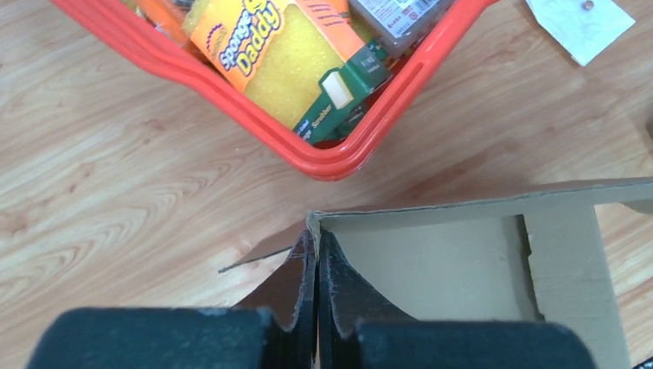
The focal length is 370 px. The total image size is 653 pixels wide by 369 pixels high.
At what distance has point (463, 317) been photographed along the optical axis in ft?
1.329

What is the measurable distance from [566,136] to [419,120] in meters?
0.170

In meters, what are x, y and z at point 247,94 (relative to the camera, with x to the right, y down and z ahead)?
(-0.053, -0.061, 0.253)

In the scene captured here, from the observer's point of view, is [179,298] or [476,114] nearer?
[179,298]

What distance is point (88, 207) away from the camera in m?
0.403

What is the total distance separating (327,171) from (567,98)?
394 millimetres

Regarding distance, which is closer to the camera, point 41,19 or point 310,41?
point 310,41

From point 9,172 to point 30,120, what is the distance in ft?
0.205

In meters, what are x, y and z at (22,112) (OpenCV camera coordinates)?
(-0.348, -0.082, 0.419)

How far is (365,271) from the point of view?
1.340ft

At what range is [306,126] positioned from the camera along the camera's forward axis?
0.822 ft

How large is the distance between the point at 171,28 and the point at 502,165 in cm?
35.5

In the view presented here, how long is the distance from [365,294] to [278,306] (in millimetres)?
21

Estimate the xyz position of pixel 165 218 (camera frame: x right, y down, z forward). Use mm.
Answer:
(-176, 37, 403)

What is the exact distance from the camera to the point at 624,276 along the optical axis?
0.402m

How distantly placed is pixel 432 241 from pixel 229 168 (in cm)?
24.3

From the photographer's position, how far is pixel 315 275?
0.100m

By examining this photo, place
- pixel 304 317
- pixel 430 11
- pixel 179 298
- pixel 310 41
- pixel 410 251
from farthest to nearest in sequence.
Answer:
1. pixel 410 251
2. pixel 179 298
3. pixel 430 11
4. pixel 310 41
5. pixel 304 317

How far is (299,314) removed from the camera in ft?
0.238

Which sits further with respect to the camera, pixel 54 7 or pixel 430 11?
pixel 54 7

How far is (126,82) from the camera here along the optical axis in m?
0.427

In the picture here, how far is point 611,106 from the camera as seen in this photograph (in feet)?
1.424

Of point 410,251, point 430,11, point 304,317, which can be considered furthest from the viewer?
point 410,251
